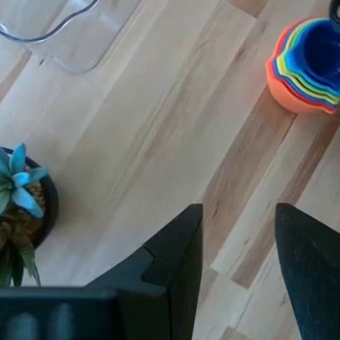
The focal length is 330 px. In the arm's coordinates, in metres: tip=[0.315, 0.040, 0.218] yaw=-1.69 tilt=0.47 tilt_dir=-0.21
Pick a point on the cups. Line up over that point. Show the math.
Cups: pixel (313, 65)
Going straight down, the gripper lands at: (213, 209)
Gap right in the picture: about 0.085 m
Gap up in the picture: about 0.125 m
Picture right, in the arm's axes = (cos(yaw), sin(yaw)) = (cos(-1.69), sin(-1.69)) = (-0.119, -0.993)
Picture up, in the arm's axes = (-sin(yaw), cos(yaw)) = (0.993, -0.119)
Move = gap right * picture right + gap up * picture up = 0.085 * (-0.119, -0.993) + 0.125 * (0.993, -0.119) = (0.114, -0.099) m
New position = tip + move = (0.315, 0.040) + (0.114, -0.099) = (0.429, -0.059) m
Length of the move = sqrt(0.114^2 + (-0.099)^2) = 0.151 m
Already lined up (within 0.02 m)? 0.151 >= 0.02, so no
